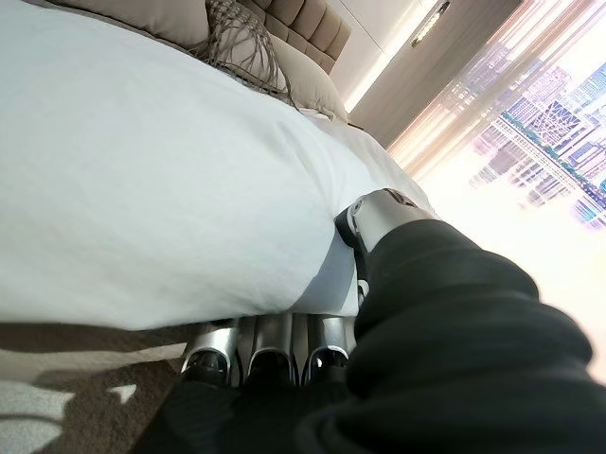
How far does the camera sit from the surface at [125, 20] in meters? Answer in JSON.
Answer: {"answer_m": 0.695}
